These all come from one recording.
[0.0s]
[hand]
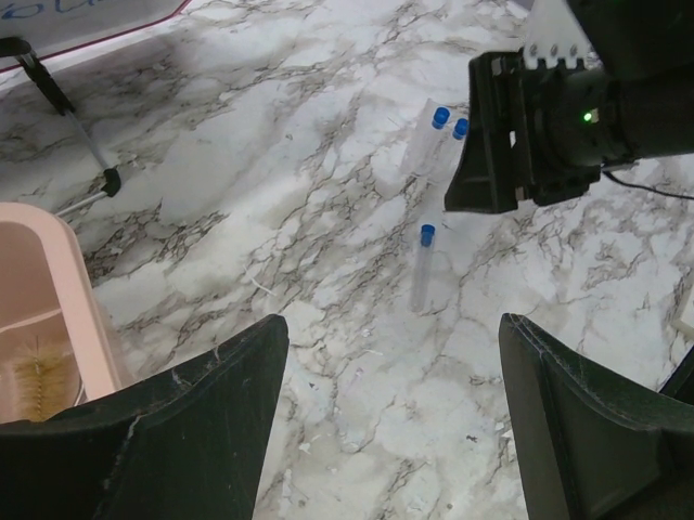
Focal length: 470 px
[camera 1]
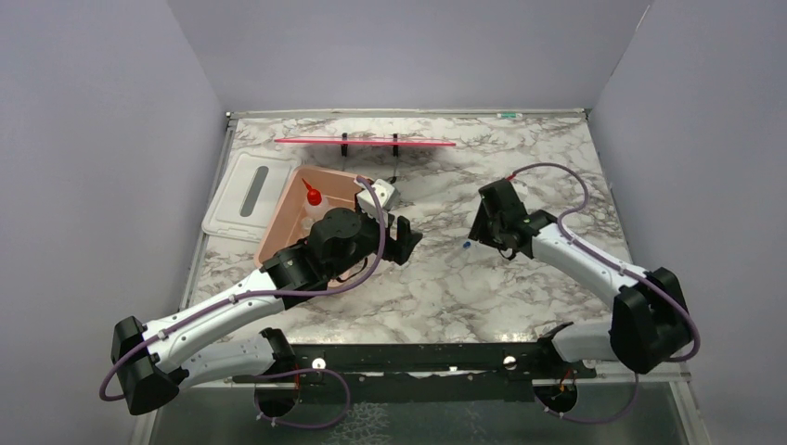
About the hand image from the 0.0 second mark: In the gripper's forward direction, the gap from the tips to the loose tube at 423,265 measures 19.8 cm.
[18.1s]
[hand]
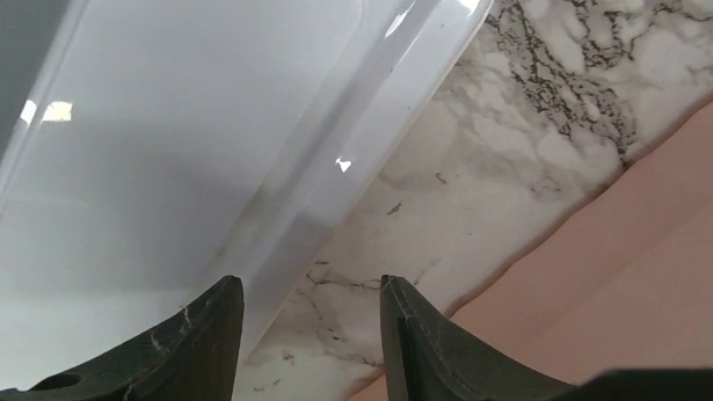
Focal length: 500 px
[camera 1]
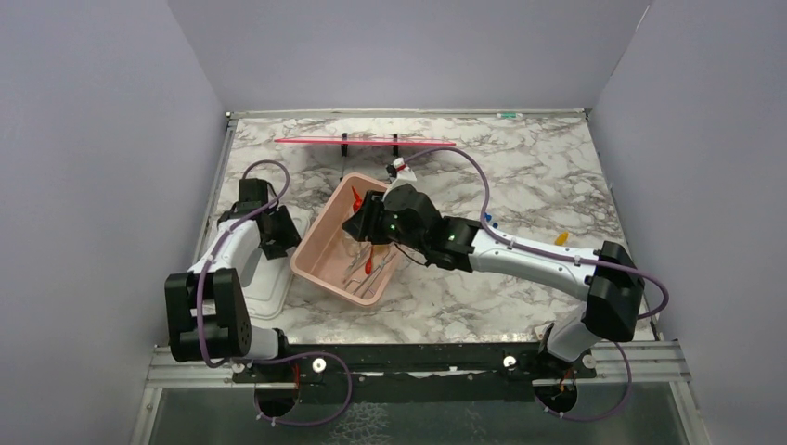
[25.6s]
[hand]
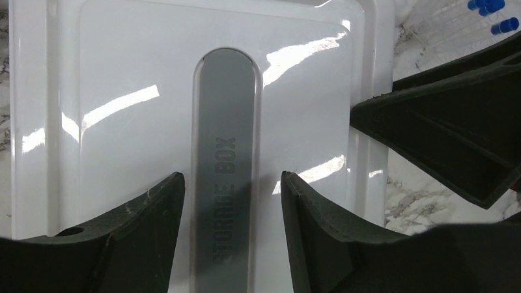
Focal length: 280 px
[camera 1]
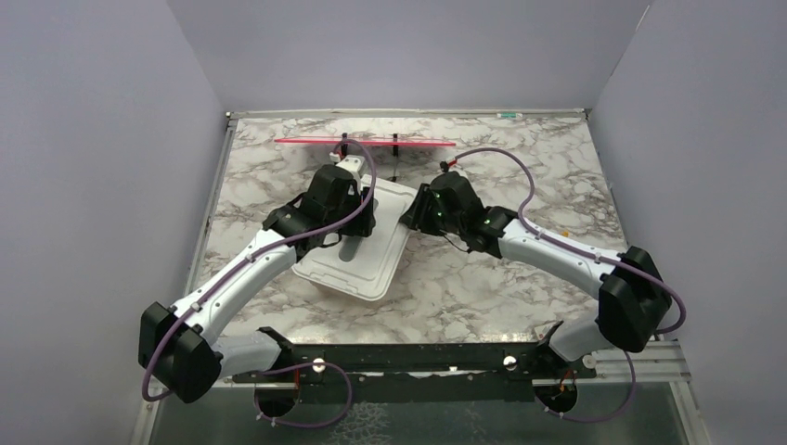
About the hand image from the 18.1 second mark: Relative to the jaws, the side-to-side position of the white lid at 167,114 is 4.1 cm left.
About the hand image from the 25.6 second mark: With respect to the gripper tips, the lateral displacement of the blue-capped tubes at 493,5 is 24.6 cm right.
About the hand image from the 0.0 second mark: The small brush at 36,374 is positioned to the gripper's left.
